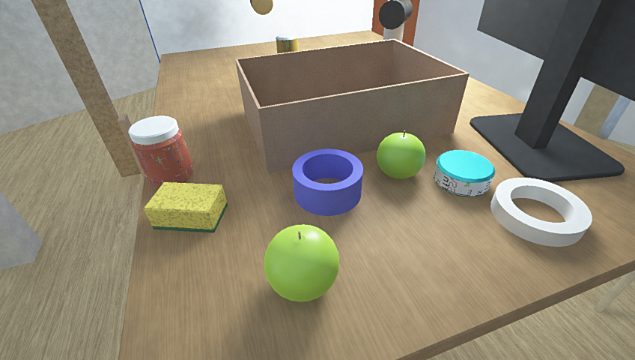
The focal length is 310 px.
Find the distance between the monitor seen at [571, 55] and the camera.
It's 46.8 centimeters away.
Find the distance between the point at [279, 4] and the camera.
It's 116.0 centimeters away.
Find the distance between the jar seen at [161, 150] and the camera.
It's 47.0 centimeters away.
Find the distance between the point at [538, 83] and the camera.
It's 53.3 centimeters away.
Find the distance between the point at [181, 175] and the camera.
It's 51.0 centimeters away.
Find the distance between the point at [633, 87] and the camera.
It's 41.3 centimeters away.
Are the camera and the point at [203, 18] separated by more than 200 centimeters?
No.
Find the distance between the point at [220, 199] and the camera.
It's roughly 44.9 centimeters from the lens.
